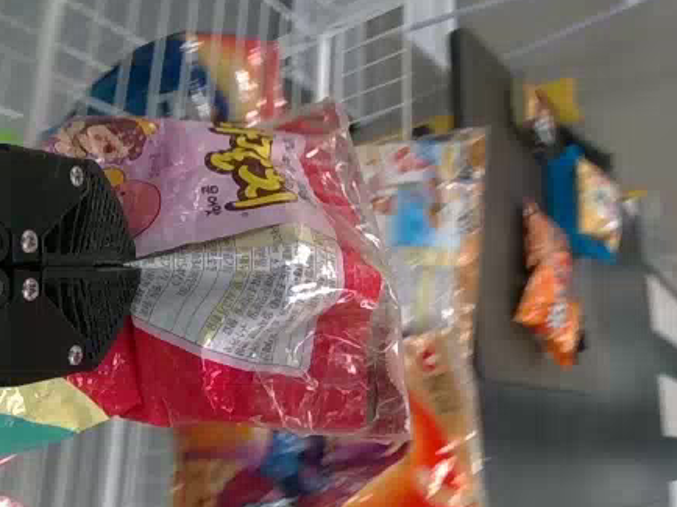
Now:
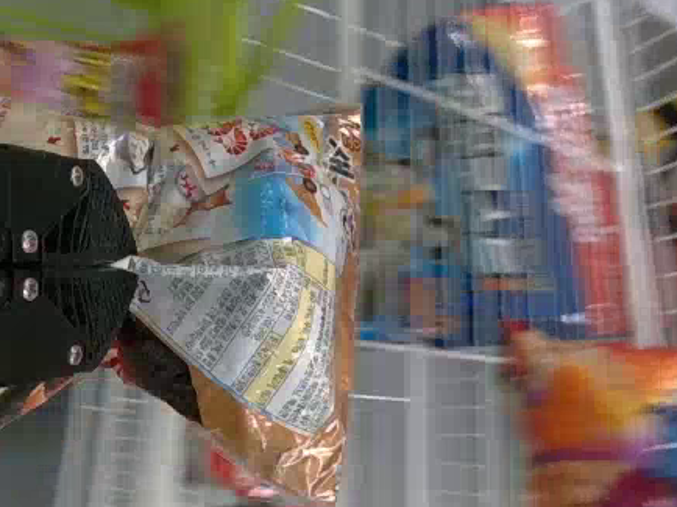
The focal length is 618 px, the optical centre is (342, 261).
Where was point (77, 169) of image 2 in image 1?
on the gripper
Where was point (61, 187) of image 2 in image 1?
on the gripper
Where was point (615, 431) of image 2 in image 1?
[242, 438]
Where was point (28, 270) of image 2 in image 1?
on the gripper
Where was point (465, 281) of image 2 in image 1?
hidden
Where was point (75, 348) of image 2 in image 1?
on the gripper
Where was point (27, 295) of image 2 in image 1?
on the gripper
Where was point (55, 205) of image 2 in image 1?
on the gripper
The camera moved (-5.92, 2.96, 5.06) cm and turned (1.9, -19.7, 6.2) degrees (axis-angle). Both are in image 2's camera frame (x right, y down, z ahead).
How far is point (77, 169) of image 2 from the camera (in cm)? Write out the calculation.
In image 1: it moves with the camera, so can't triangulate
Depth ~ 15.1 cm
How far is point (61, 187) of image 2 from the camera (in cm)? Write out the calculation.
In image 1: it moves with the camera, so can't triangulate
Depth ~ 14.5 cm
